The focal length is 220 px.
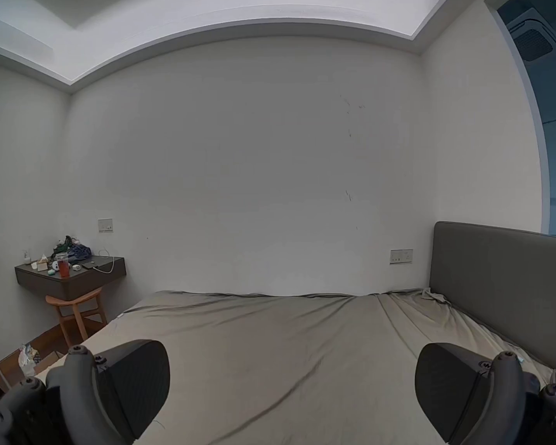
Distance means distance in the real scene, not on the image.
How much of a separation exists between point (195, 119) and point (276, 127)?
0.55m

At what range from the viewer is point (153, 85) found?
132.6 centimetres

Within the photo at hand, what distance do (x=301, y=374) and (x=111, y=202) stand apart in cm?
169.7

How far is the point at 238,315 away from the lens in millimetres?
1104

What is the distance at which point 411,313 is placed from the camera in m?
0.99

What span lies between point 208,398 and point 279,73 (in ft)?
5.70

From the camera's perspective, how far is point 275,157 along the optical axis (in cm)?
132.6

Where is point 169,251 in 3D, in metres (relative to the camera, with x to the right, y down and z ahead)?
(-0.745, 0.190, 1.395)

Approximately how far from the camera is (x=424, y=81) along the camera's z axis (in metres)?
1.23

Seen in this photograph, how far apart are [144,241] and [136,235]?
8.7 centimetres

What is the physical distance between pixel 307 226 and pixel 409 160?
0.84 m

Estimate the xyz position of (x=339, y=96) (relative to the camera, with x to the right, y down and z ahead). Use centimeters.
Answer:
(39.1, -84.0, 127.9)

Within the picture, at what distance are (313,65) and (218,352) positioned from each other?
5.746ft

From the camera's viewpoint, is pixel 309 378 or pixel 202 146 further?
pixel 202 146

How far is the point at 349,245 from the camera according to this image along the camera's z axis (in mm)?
1340

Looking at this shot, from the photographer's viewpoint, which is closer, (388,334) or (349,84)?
(388,334)

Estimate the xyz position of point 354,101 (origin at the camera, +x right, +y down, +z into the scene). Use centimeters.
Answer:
(49.4, -81.9, 127.5)

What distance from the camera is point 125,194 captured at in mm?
1382

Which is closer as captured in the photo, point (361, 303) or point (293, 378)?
point (293, 378)

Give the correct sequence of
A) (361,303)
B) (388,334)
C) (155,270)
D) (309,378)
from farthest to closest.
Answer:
(155,270)
(361,303)
(388,334)
(309,378)

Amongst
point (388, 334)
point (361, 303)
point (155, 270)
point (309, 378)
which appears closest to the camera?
point (309, 378)

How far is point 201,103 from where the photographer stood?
1322 mm

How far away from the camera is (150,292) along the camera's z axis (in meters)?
1.42
